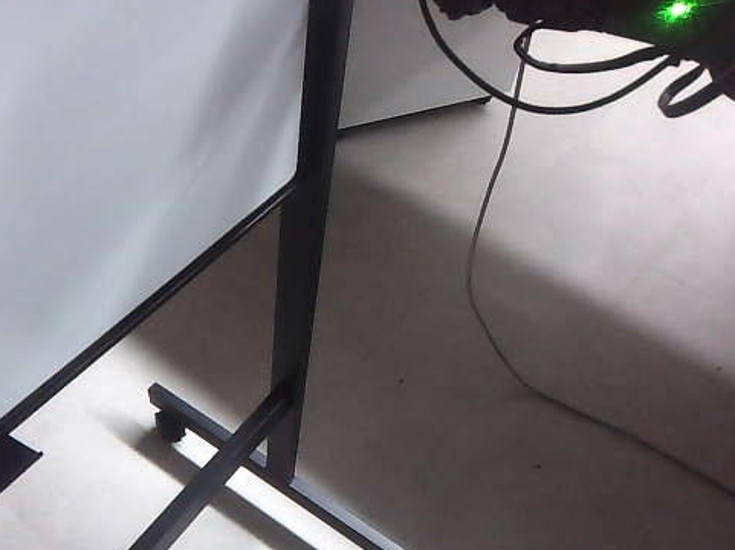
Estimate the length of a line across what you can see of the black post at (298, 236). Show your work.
Actual size ≈ 4.1 cm
Edge pixels: (280, 234), (323, 239)
Size in pixels = √((323 − 280)² + (239 − 234)²) = 43 px
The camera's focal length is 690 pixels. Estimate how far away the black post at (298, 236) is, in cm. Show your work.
Distance from the camera = focal length × actual size ÷ size in pixels = 690 × 4.1 ÷ 43 = 65.8 cm
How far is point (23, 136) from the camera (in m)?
0.33
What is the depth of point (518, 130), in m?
1.81
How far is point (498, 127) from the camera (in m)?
1.81
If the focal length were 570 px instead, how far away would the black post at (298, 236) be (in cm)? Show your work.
Distance from the camera = focal length × actual size ÷ size in pixels = 570 × 4.1 ÷ 43 = 54.3 cm
